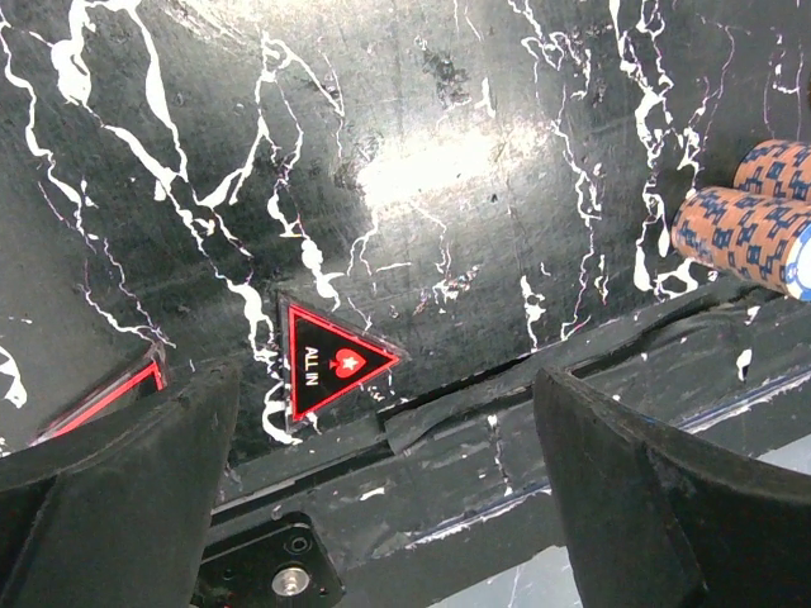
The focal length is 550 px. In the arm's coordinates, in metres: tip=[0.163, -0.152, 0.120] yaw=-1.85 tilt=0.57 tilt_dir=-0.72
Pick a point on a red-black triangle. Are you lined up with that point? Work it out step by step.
Red-black triangle: at (336, 357)
Spot straight below the gripper: (324, 265)
Offset right in the image ~ 0.003 m
Offset up in the image ~ -0.043 m
Image right, in the arm's axes = (cos(yaw), sin(yaw)) = (cos(-1.85), sin(-1.85)) = (-0.276, -0.961)
Image up, in the arm's axes = (-sin(yaw), cos(yaw)) = (0.961, -0.276)
Move = offset right * image right + offset up * image up = 0.003 * (-0.276, -0.961) + (-0.043) * (0.961, -0.276) = (-0.042, 0.009) m
New position = tip + move = (0.163, -0.152) + (-0.042, 0.009) = (0.121, -0.143) m
Distance to move = sqrt((-0.042)**2 + 0.009**2) = 0.043 m
Lined up (within 0.02 m)? 0.043 >= 0.02, so no
